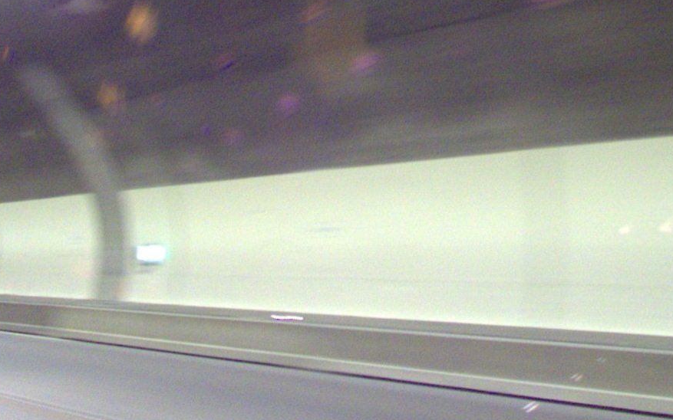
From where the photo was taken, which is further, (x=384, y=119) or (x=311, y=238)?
(x=311, y=238)

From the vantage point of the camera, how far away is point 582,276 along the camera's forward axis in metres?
12.6

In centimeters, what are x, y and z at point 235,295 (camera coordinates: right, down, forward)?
(-237, 196, 1779)

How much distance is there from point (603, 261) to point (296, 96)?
22.0 ft

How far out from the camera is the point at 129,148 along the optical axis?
19738 millimetres

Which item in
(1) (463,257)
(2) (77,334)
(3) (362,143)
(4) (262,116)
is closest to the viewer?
(2) (77,334)

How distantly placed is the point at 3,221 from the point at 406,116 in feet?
55.1

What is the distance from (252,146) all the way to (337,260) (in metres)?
3.22

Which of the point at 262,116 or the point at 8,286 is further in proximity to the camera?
the point at 8,286

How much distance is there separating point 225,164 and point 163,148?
6.81 ft

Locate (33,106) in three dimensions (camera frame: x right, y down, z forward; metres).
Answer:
(-8.25, -2.72, 20.75)

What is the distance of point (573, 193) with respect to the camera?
12.7m

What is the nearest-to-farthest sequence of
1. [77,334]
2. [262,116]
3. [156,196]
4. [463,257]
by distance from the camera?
[77,334] < [463,257] < [262,116] < [156,196]

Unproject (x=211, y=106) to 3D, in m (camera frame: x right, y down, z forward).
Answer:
(-2.76, -2.22, 16.97)

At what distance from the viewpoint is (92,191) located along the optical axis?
21.4m

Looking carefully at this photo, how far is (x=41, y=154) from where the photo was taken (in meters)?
22.3

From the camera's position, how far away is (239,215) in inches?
707

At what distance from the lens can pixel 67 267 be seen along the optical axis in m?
22.7

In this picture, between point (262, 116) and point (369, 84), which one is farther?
point (262, 116)

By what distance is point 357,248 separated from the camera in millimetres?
15699

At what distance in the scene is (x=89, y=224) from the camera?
72.6ft

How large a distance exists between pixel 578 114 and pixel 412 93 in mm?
3007

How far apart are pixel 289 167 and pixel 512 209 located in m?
5.21
